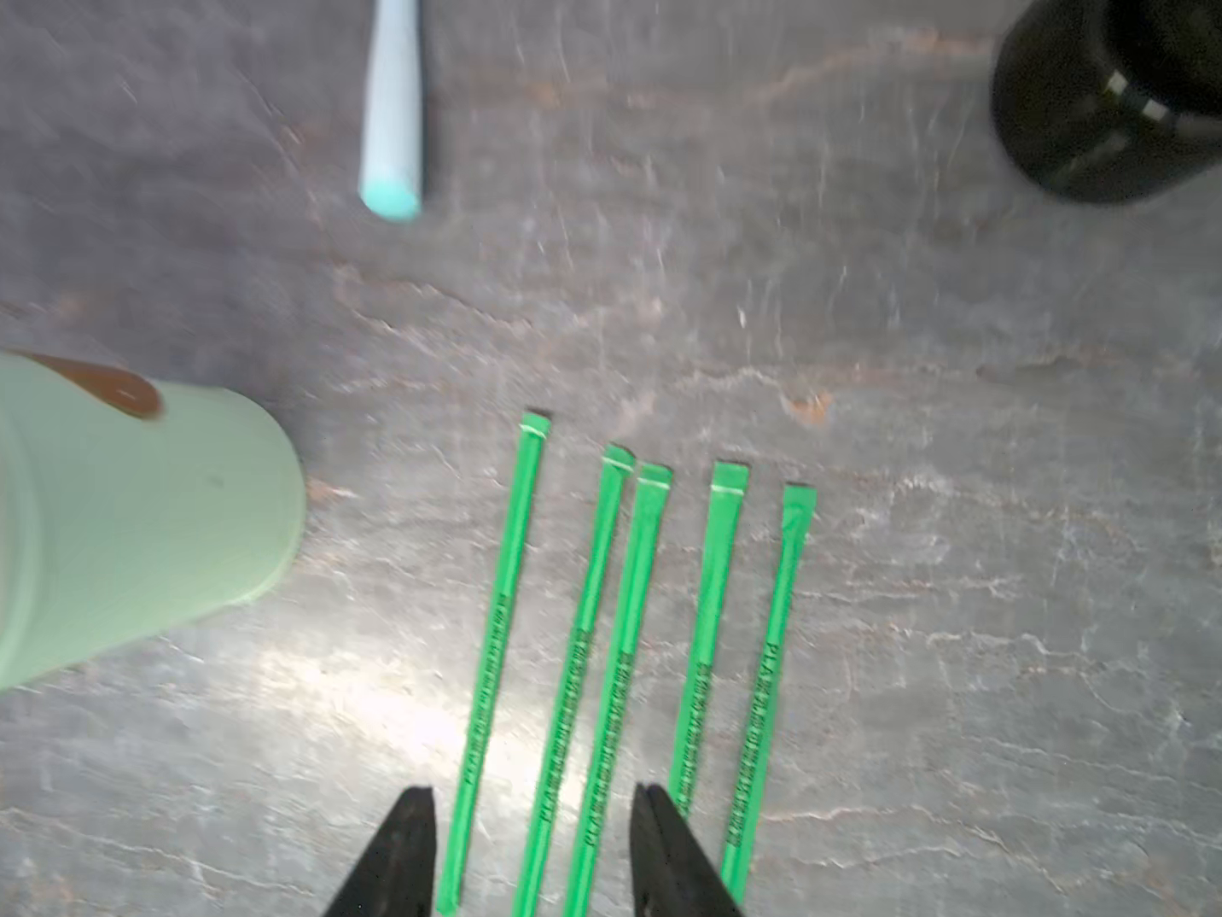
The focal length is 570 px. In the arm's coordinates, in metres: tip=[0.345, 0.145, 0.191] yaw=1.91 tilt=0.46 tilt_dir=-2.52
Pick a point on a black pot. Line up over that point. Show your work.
Black pot: pixel (1124, 114)
Going straight down, the gripper lands at: (581, 605)
Error right in the picture ≈ 0.186 m
Error up in the picture ≈ 0.173 m
Picture right, in the arm's axes = (cos(yaw), sin(yaw)) = (cos(1.91), sin(1.91)) = (-0.333, 0.943)
Picture up, in the arm's axes = (-sin(yaw), cos(yaw)) = (-0.943, -0.333)
Move = error right × picture right + error up × picture up = 0.186 × (-0.333, 0.943) + 0.173 × (-0.943, -0.333) = (-0.225, 0.118) m
Goal = tip + move = (0.345, 0.145) + (-0.225, 0.118) = (0.120, 0.263) m
Distance to move = √((-0.225)² + 0.118²) = 0.254 m
Lined up before the move (within 0.02 m)? 0.254 ≥ 0.02, so no
